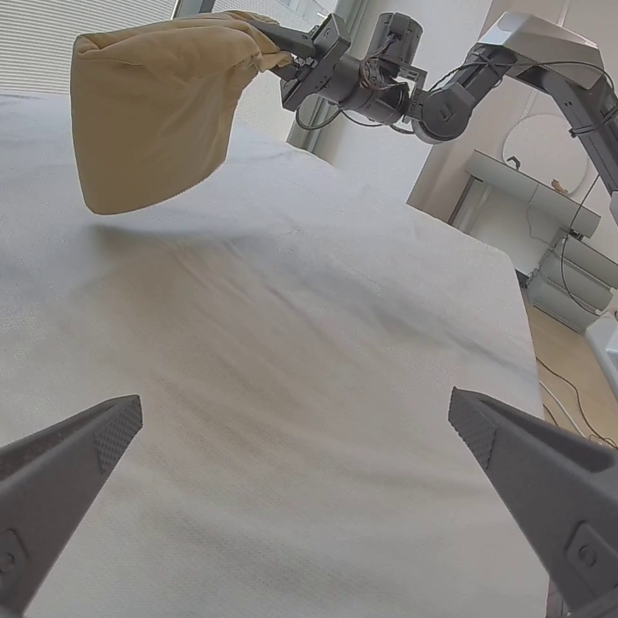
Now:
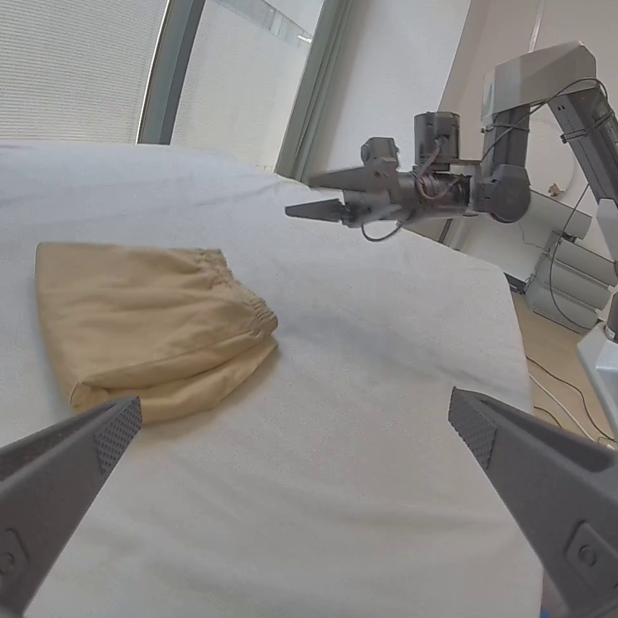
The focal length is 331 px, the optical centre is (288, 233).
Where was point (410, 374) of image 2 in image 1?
[421, 339]
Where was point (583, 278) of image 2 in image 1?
[587, 277]
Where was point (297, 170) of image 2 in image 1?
[309, 143]
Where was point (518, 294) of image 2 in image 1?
[522, 285]
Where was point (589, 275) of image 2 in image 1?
[592, 275]
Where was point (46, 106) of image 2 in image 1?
[60, 60]
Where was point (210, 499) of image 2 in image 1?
[215, 446]
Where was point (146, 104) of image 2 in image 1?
hidden
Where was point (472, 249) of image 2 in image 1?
[481, 234]
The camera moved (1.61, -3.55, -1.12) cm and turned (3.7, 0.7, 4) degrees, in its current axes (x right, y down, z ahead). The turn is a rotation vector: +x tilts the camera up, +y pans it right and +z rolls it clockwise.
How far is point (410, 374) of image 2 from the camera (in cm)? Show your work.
Match in image 1: (421, 339)
Lens distortion: too large to triangulate
Depth ≈ 40.1 cm
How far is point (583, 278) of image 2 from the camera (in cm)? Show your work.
Match in image 1: (587, 277)
Lens distortion: too large to triangulate
Depth ≈ 180.1 cm
